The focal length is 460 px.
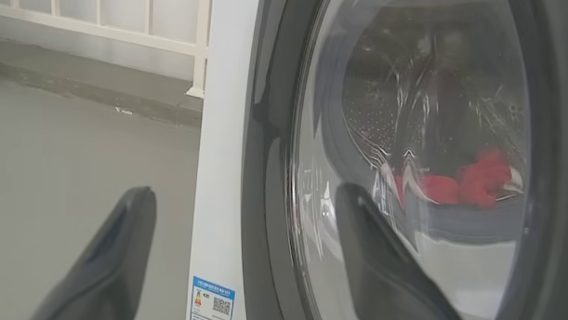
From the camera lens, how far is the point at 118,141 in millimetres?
1387

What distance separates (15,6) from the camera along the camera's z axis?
1576 millimetres

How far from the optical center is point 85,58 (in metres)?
1.715

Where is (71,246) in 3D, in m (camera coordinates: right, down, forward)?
(-0.440, 0.182, 0.903)

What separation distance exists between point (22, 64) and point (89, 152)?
1.938 ft

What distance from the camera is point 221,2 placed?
1.659 ft

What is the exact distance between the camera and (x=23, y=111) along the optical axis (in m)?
1.489

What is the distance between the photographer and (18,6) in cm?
158.2

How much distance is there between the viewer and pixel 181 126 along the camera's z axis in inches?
61.94

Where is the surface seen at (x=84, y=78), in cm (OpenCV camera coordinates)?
(-72.1, -29.1, 158.0)

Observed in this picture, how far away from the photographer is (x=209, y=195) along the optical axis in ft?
1.991

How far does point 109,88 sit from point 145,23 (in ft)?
0.854

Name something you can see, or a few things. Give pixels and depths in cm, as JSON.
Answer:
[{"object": "QR code", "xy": [220, 306], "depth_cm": 67.6}]
